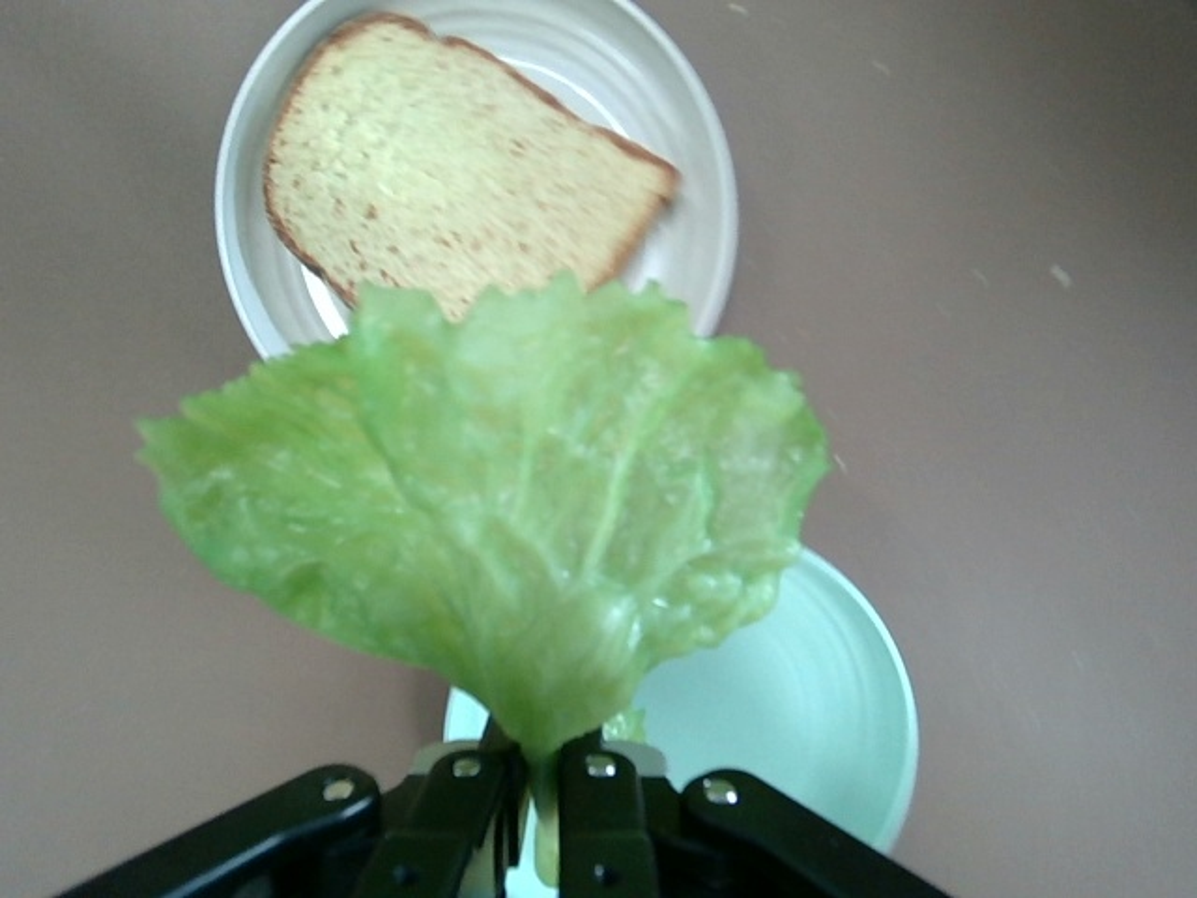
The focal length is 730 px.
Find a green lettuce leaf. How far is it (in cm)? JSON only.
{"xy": [530, 500], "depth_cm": 12.1}
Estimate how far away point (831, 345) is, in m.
0.317
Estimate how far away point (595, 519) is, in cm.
12.3
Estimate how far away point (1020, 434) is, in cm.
32.4
